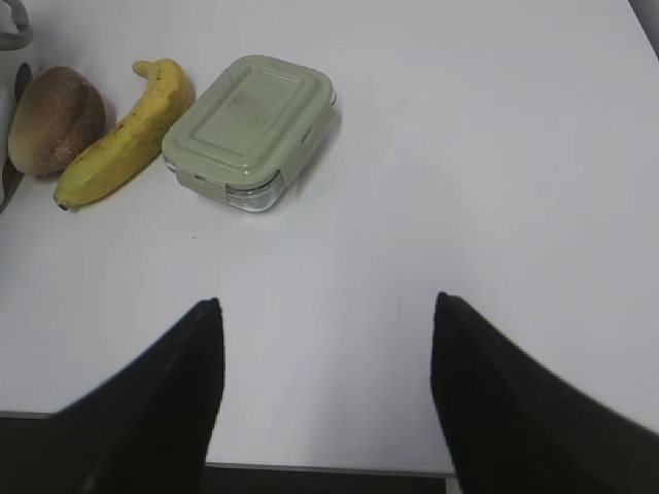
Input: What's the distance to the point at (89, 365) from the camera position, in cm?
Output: ~35cm
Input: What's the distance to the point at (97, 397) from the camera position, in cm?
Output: ~8cm
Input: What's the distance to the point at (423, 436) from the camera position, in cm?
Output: ~31cm
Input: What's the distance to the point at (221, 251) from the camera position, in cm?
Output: ~40cm
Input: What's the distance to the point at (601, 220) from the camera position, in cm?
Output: ~39cm
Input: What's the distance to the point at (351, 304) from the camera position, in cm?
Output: ~37cm
